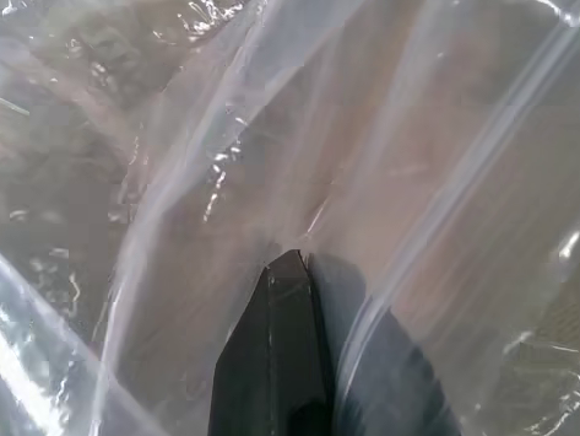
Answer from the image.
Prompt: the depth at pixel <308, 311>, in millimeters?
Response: Roughly 73 mm.

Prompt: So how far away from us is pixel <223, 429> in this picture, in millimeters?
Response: Roughly 60 mm.

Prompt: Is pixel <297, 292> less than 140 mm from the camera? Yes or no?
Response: Yes.

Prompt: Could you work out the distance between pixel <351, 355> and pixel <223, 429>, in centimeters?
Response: Roughly 2.1 cm.

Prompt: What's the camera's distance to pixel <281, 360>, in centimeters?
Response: Roughly 6.4 cm.

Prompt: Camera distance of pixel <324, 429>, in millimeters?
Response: Roughly 63 mm.

